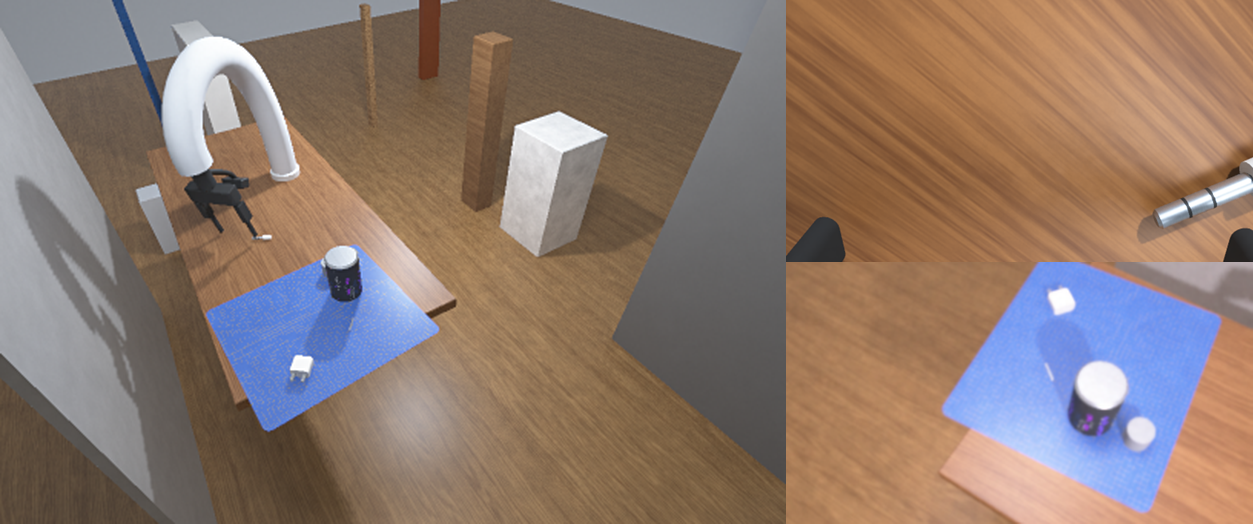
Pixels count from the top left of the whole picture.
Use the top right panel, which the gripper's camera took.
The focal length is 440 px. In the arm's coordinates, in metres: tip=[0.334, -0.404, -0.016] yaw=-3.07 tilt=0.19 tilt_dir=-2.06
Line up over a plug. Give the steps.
Plug: pixel (1252, 180)
Where the gripper would land: (1029, 220)
Gap right in the image ≈ 0.062 m
Gap up in the image ≈ 0.016 m
Image right, in the arm's axes = (cos(yaw), sin(yaw)) = (cos(-3.07), sin(-3.07)) = (-0.997, -0.072)
Image up, in the arm's axes = (-sin(yaw), cos(yaw)) = (0.072, -0.997)
Move = gap right · image right + gap up · image up = 0.062 · (-0.997, -0.072) + 0.016 · (0.072, -0.997) = (-0.061, -0.020) m
Target = tip + move = (0.334, -0.404) + (-0.061, -0.020) = (0.273, -0.424) m
Length of the move = √((-0.061)² + (-0.020)²) = 0.064 m
Lined up already (within 0.02 m)? 0.064 ≥ 0.02, so no
